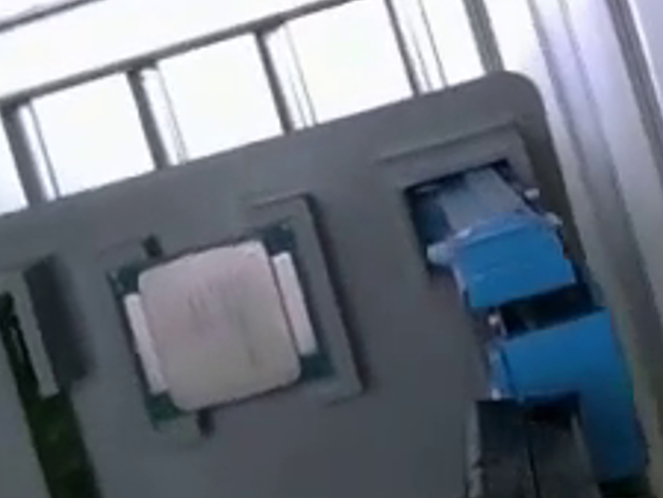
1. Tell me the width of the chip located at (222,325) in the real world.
5.1 centimeters
